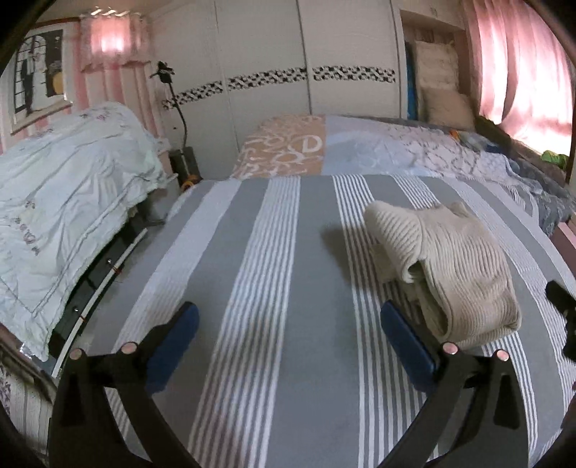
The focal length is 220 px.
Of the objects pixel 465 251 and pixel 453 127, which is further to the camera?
pixel 453 127

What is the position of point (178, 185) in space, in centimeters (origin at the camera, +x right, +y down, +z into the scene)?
(-128.1, -59.6, 231.3)

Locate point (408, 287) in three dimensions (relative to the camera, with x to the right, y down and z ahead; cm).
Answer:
(15.5, 6.6, 25.2)

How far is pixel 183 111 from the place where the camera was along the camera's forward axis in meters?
2.235

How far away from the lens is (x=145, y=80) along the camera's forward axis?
73.43 inches

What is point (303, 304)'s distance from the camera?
290mm

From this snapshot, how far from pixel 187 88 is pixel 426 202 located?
2803 mm

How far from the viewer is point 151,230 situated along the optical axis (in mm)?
1933

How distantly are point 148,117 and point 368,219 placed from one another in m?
3.042

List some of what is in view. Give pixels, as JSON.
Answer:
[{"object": "pale quilt", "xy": [64, 201]}]

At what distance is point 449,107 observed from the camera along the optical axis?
1624mm

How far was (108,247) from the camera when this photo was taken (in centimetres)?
140.6

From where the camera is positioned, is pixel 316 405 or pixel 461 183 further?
pixel 461 183

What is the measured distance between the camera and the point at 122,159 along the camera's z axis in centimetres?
120.5

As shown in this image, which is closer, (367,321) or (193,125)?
(367,321)

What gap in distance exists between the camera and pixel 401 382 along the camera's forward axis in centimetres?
18.1

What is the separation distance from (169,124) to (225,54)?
1.181m

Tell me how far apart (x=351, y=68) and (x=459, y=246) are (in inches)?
93.73
